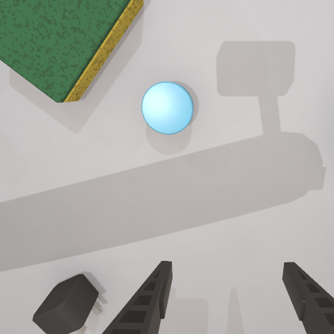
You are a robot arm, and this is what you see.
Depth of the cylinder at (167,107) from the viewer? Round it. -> 18 cm.
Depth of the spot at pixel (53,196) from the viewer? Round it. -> 24 cm.
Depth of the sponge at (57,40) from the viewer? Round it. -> 17 cm.
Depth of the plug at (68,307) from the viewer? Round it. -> 23 cm.
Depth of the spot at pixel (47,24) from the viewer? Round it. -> 17 cm.
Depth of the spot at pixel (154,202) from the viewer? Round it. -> 23 cm.
